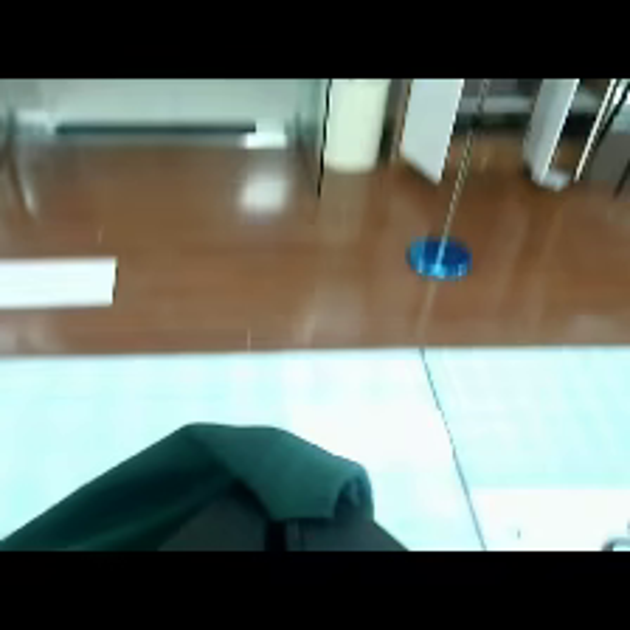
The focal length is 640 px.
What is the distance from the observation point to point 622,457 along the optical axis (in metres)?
0.874

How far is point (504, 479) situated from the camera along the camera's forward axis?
838 millimetres

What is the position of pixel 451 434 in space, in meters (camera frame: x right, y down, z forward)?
(0.245, 0.115, 0.887)

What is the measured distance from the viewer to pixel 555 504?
2.667 ft

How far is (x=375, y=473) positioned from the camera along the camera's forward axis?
835mm

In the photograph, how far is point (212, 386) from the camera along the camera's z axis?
3.058ft

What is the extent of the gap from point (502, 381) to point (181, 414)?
0.478 metres

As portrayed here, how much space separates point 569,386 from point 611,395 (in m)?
0.060

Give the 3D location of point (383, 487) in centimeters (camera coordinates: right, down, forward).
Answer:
(14.1, 17.5, 82.0)

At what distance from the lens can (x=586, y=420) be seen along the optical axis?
918mm

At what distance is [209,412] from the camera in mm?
898

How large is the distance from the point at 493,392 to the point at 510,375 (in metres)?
0.049

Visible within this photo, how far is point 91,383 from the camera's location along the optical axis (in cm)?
92.5

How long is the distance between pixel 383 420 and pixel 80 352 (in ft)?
1.522

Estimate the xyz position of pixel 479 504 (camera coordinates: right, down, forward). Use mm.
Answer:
(259, 193, 809)

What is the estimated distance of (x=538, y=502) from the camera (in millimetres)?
815

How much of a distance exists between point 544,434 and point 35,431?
0.694 m

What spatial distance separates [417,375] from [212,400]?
30.9 centimetres
